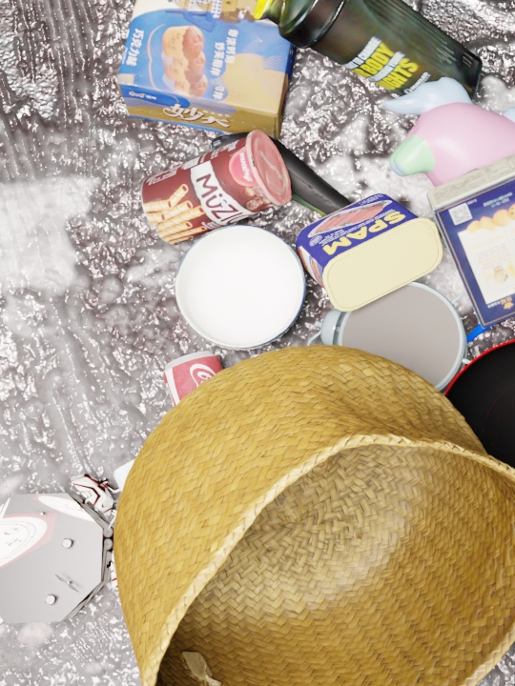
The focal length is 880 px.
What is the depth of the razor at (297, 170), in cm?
86.5
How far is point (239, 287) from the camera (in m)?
0.792
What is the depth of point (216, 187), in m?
0.777
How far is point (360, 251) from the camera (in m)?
0.798
